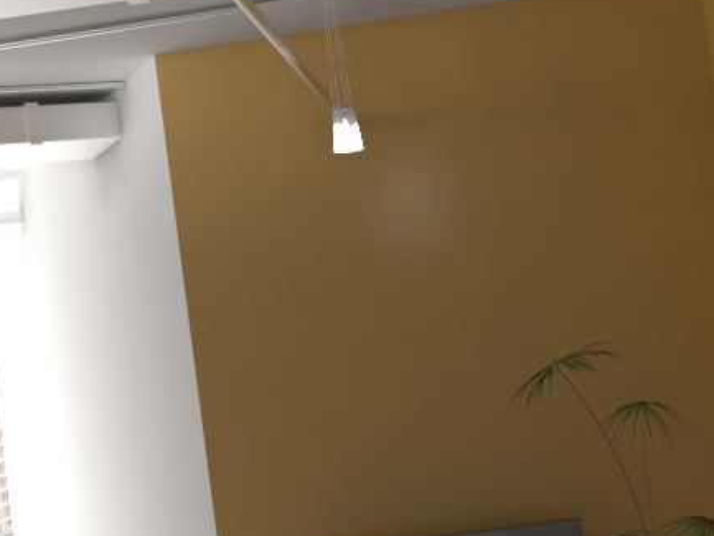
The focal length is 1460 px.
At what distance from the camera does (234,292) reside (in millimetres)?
10767

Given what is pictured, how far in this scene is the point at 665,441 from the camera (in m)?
10.4

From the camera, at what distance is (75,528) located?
1502 centimetres

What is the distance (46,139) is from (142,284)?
4.50 ft

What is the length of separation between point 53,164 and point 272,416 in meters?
4.75

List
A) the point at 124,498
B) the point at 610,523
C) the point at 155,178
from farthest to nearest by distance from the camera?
the point at 124,498
the point at 155,178
the point at 610,523

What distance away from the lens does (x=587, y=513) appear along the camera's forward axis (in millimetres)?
10389

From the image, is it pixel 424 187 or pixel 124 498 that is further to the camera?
pixel 124 498

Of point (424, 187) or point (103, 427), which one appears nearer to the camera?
point (424, 187)

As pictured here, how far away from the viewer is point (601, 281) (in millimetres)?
10455

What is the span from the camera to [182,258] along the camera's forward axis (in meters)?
10.8

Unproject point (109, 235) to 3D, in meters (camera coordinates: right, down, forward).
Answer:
(-2.10, -0.28, 12.62)

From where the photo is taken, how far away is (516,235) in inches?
415

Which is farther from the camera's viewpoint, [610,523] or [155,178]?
[155,178]

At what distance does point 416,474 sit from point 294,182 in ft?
7.54

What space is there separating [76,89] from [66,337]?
137 inches

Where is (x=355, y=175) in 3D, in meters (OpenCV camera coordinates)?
(-0.01, -0.68, 10.70)

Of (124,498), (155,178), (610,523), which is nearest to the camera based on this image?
(610,523)

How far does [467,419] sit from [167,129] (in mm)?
3068

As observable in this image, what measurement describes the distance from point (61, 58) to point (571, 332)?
164 inches

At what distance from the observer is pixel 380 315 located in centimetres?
1063

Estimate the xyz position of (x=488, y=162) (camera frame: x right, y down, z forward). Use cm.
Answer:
(96, -77, 1059)

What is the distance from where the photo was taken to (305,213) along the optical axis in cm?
1073
